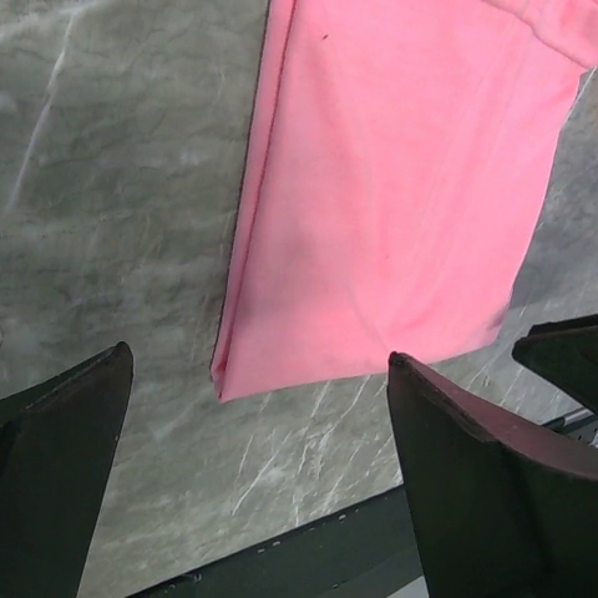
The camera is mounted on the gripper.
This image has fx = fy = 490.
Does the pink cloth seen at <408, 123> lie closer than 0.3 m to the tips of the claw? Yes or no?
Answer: Yes.
